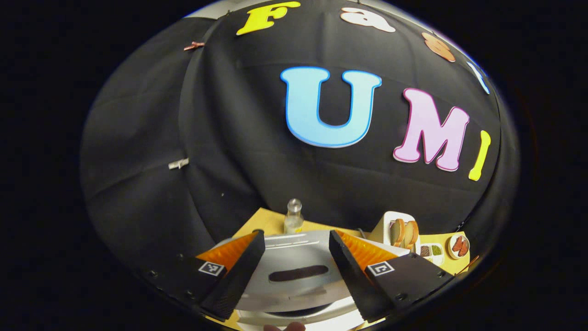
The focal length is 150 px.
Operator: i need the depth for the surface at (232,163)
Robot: Roughly 58.8 centimeters from the viewpoint.
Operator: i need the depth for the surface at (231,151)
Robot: Roughly 56.2 centimeters from the viewpoint.
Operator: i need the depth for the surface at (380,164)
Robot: Roughly 43.6 centimeters from the viewpoint.
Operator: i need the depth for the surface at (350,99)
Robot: Roughly 38.7 centimeters from the viewpoint.
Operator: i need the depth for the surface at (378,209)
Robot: Roughly 49.5 centimeters from the viewpoint.
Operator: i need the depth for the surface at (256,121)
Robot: Roughly 49.0 centimeters from the viewpoint.
